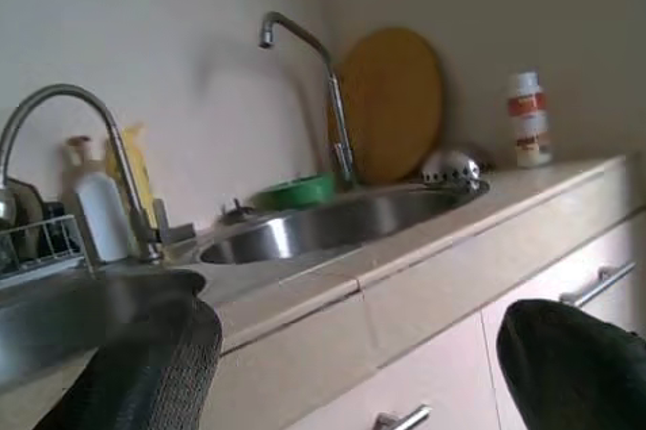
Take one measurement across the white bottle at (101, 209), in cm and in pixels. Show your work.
Real size ≈ 18.6 cm
Opposite edges: (80, 136), (116, 260)
Size in pixels = √((116 - 80)² + (260 - 136)²) = 129 px
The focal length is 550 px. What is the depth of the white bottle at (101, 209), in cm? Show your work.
Distance = focal length · real size / size in pixels = 550 · 18.6 / 129 = 79.3 cm
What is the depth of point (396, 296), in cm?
45.7
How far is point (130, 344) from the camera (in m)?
0.078
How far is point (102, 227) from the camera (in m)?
0.800
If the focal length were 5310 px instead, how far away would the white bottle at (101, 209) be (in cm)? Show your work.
Distance = focal length · real size / size in pixels = 5310 · 18.6 / 129 = 765.6 cm
